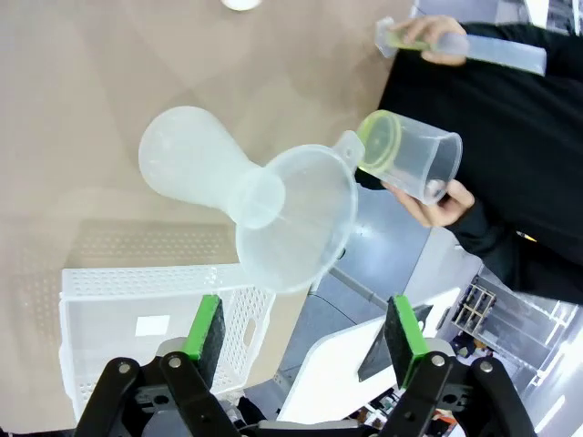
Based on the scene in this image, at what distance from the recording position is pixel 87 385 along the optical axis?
37.7 cm

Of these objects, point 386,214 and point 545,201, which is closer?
point 545,201

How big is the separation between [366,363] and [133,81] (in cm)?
105.2

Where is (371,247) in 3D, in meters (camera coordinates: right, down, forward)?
(0.648, 0.189, 2.681)

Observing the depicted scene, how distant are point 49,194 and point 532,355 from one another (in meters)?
6.939

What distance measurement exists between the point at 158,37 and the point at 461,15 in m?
2.653

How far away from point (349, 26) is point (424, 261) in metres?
3.780

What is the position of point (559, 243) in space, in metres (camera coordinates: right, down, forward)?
(0.463, 0.033, 0.439)

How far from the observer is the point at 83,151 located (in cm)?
28.2

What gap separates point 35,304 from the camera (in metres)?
0.295

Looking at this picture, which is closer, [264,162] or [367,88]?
[264,162]

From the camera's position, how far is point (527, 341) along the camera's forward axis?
15.868ft

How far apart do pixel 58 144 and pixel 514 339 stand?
6975 mm

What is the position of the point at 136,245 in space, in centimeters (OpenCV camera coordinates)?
(-18.9, 2.5, 36.5)

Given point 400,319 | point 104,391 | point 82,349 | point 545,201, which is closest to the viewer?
point 104,391

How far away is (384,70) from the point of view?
515mm

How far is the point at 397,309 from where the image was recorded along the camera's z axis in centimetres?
12.6

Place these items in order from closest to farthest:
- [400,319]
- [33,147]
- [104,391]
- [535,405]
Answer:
[104,391]
[400,319]
[33,147]
[535,405]

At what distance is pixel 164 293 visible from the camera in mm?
334

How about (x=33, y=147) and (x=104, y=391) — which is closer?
(x=104, y=391)

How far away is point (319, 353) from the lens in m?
0.805

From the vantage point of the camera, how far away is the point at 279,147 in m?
0.445

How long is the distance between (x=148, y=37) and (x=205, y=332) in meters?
0.304
